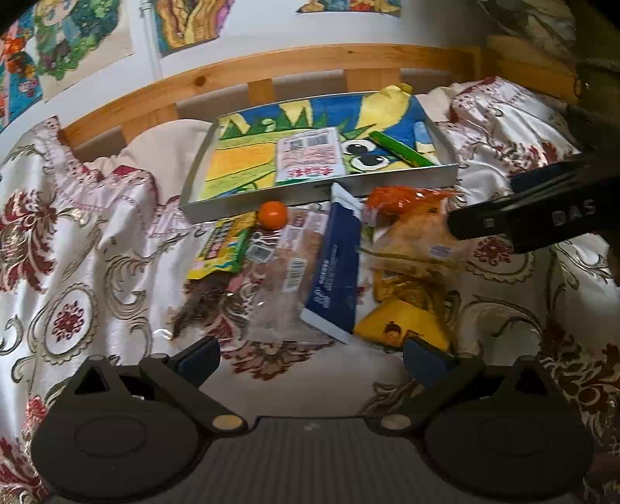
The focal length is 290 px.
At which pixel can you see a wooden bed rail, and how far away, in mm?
(310, 65), 441 mm

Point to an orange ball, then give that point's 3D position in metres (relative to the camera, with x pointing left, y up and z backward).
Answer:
(272, 213), at (0.044, 0.061, -0.309)

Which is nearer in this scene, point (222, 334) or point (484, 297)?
point (484, 297)

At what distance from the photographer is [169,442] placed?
49 millimetres

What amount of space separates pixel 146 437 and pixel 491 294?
202 mm

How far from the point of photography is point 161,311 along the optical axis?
0.783 feet

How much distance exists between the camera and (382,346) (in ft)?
0.61

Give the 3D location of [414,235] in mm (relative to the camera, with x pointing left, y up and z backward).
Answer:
(-83, 28, -222)

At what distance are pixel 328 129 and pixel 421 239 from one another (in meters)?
0.28

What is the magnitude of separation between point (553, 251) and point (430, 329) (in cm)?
13.4

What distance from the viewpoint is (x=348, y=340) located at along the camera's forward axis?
199mm

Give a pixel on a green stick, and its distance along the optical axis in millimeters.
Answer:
[403,149], 351 millimeters

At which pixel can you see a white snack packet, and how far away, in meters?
(308, 157), 0.385 meters

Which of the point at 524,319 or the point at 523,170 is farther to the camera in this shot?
the point at 523,170

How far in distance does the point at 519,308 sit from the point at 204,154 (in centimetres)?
46.1

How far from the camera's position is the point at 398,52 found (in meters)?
0.44

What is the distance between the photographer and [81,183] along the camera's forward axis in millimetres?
340

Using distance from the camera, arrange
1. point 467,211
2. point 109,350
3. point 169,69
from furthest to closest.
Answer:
1. point 169,69
2. point 109,350
3. point 467,211

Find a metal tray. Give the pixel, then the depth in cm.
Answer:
[310, 192], 32.2 cm

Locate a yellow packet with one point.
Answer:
(403, 321)

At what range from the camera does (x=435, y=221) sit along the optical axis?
9.47 inches

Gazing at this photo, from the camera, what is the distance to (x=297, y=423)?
0.197 ft

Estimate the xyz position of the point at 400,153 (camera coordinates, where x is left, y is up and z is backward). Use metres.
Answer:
(-0.119, 0.157, -0.354)
